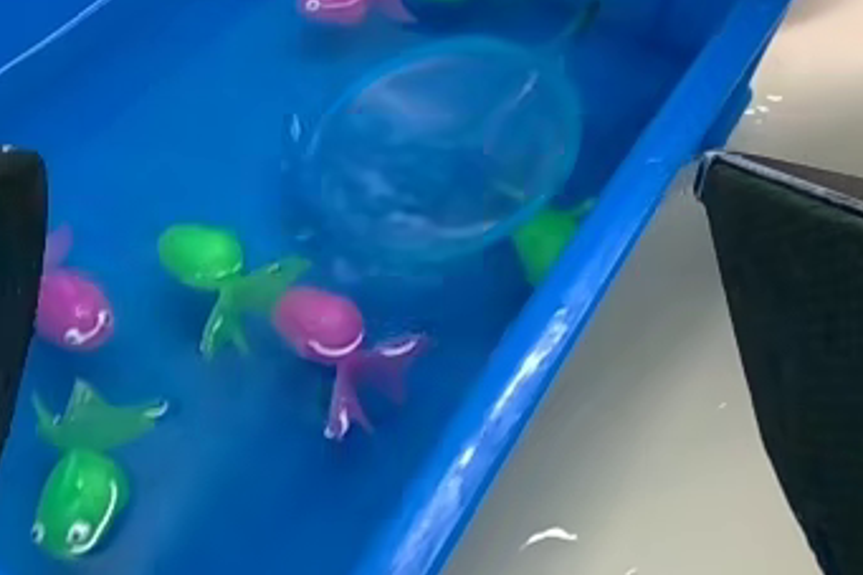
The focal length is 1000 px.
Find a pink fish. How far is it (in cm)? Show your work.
Location: (325, 330)
Endpoints: (287, 344), (401, 399)
Apparent size = sqrt((401 - 287)^2 + (399 - 344)^2) = 127 px
True size: about 2.9 cm
Distance from the camera = focal length * true size / apparent size = 1000 * 2.9 / 127 = 22.8 cm
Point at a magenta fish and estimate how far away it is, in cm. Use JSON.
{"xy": [347, 6], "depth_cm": 32.5}
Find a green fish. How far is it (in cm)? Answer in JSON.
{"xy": [201, 259], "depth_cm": 24.0}
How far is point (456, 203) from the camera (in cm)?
26.0
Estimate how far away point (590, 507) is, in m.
0.219
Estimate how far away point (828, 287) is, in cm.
7.7
